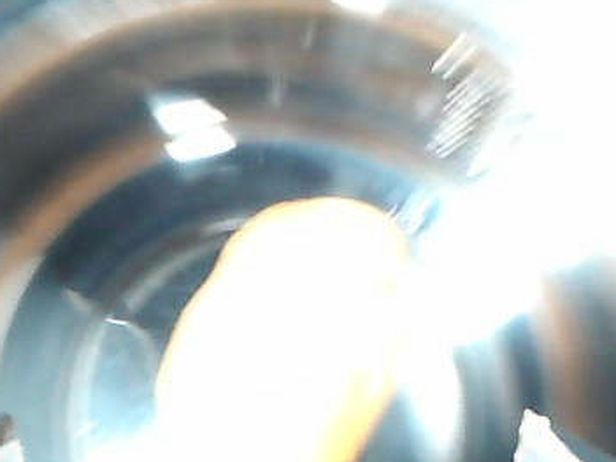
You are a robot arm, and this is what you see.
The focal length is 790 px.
| depth to point [241, 375] | 20.0 cm |
| point [571, 350] observed depth | 25.7 cm |
| point [62, 252] depth from viewpoint | 25.7 cm |
| sensor-to-point [44, 320] distance | 25.6 cm |
| d_depth(point [90, 246], point [229, 417]) | 6.1 cm |
| sensor-to-point [494, 267] distance | 26.5 cm |
